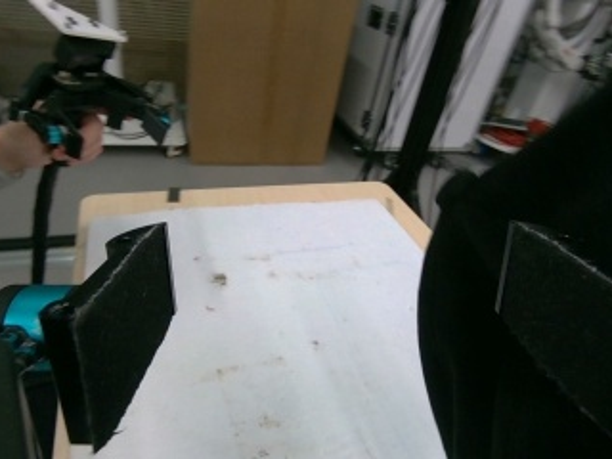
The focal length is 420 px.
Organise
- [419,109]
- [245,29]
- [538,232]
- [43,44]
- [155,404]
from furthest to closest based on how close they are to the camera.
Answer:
1. [43,44]
2. [245,29]
3. [419,109]
4. [155,404]
5. [538,232]

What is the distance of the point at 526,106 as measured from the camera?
9.457 feet

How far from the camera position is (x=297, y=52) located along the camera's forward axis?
1.959m

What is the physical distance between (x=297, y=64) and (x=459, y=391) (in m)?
2.016

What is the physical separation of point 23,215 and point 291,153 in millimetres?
1293

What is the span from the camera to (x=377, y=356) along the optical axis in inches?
19.44

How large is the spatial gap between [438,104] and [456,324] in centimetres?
145.4

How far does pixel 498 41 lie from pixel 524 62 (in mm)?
627

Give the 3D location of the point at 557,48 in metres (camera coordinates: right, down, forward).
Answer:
(1.443, -1.039, 2.419)

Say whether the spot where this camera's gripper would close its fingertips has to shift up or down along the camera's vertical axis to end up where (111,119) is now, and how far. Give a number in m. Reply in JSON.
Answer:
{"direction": "up", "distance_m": 0.128}

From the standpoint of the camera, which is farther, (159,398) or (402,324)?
(402,324)

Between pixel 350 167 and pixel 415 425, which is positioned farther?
pixel 350 167

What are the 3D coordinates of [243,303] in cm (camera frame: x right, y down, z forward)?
(-8.0, 9.4, 52.9)

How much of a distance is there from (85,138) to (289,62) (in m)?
1.698

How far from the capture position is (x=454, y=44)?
1362 mm

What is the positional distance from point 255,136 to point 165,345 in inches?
71.28

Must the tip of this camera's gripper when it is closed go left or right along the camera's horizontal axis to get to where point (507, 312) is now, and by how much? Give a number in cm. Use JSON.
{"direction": "right", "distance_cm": 4.1}

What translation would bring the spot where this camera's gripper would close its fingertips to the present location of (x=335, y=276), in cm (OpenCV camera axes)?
(3.7, 6.1, 48.8)

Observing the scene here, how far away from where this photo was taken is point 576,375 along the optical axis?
0.251 feet

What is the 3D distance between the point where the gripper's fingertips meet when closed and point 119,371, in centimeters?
5.9

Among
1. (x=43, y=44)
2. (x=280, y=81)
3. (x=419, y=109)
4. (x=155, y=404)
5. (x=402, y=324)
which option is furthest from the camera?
(x=43, y=44)

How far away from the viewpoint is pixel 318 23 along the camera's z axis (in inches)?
75.20

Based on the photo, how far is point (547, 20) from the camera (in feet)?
7.625

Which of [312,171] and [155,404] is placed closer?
[155,404]

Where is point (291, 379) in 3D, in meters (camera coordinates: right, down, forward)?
(-0.016, 0.162, 0.448)

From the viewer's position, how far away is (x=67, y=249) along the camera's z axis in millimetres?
1443

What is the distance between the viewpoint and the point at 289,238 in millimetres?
660
